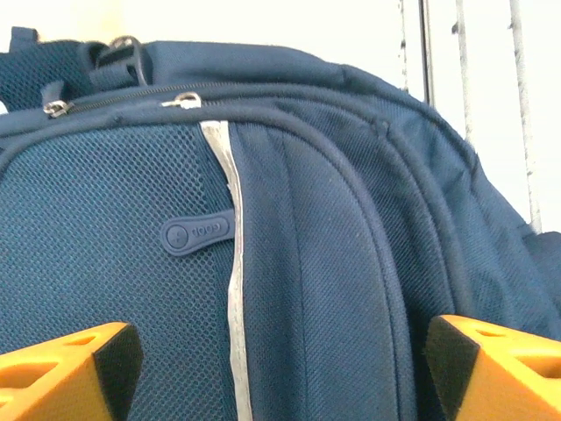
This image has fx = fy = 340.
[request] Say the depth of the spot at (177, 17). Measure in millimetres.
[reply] Approx. 253 millimetres
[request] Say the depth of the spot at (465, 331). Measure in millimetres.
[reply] Approx. 77 millimetres
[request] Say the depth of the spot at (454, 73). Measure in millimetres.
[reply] Approx. 202 millimetres
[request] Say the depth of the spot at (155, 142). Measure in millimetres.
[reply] Approx. 128 millimetres
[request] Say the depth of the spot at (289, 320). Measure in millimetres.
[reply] Approx. 117 millimetres
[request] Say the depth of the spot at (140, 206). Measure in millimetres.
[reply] Approx. 128 millimetres
